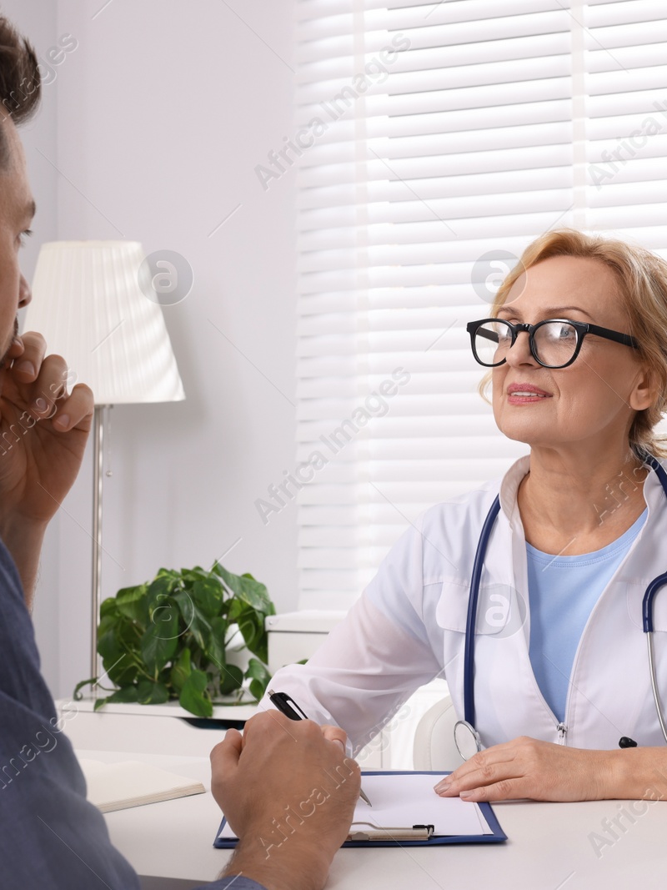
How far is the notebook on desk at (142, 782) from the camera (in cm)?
136.4
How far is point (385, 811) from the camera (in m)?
1.109
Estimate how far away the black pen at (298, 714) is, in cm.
134.9
